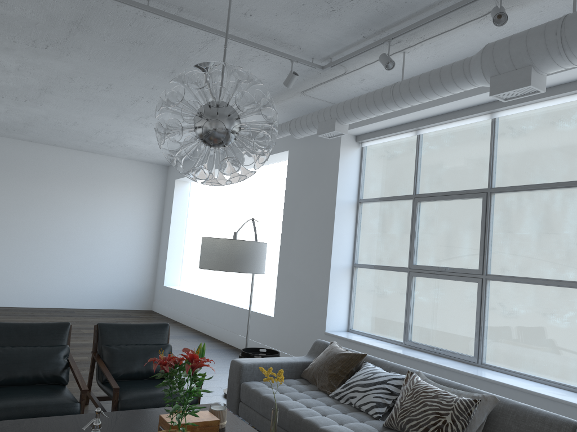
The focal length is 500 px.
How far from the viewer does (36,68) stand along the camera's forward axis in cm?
551

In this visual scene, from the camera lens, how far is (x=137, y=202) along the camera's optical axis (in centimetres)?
1090

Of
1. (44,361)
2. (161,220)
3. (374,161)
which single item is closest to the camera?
(44,361)

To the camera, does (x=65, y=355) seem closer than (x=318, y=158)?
Yes

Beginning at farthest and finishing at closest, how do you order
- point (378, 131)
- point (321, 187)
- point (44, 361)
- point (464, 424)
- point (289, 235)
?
point (289, 235) > point (321, 187) > point (378, 131) > point (44, 361) > point (464, 424)

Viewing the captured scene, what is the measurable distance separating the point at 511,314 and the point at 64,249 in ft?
43.3

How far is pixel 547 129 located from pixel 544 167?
1471 mm

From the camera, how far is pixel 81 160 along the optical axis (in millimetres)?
10314

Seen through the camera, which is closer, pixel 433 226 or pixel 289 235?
pixel 289 235

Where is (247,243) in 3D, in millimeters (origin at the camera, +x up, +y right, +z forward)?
(-170, -254, 3102)

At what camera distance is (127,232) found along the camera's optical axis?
10759 millimetres

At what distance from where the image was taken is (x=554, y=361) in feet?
55.3

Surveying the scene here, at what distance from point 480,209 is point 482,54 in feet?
48.5

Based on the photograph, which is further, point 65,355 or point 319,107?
point 319,107

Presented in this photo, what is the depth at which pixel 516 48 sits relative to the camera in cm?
318

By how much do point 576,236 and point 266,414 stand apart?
16955 mm

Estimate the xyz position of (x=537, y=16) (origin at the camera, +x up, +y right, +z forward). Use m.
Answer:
(1.40, 1.74, 3.50)

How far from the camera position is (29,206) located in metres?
9.77

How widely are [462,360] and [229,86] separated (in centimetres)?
339

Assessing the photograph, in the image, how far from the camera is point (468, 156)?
1760 centimetres

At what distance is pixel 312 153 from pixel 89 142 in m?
5.06

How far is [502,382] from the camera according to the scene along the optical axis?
3.78 metres

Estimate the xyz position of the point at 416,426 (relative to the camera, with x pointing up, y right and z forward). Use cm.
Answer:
(-119, 72, 282)
